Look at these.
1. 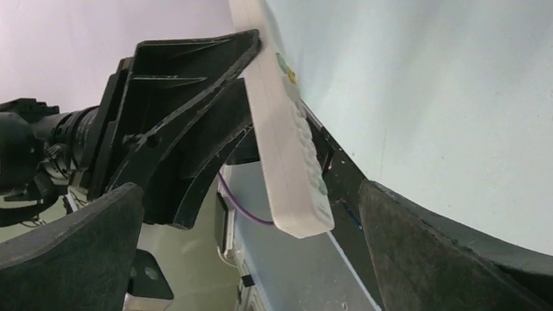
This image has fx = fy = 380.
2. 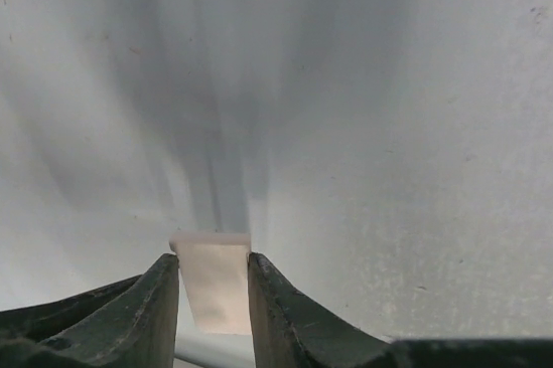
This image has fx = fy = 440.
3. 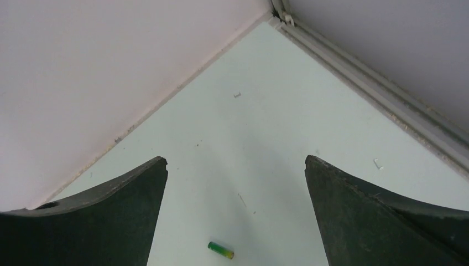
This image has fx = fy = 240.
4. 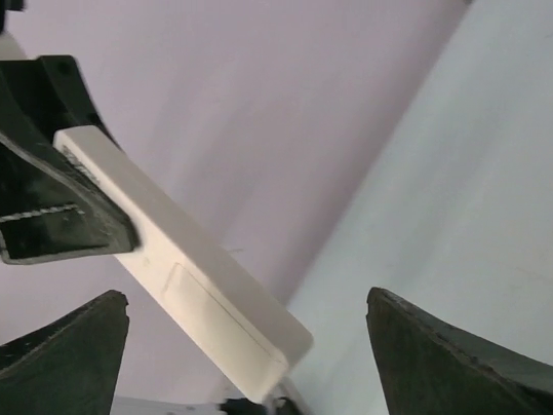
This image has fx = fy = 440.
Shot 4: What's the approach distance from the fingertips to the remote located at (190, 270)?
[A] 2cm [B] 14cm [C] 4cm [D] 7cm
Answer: A
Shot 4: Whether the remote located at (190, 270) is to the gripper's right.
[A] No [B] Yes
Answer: A
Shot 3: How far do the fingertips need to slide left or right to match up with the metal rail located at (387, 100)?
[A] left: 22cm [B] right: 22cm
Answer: B
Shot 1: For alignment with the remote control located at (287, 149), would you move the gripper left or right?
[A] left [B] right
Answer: B
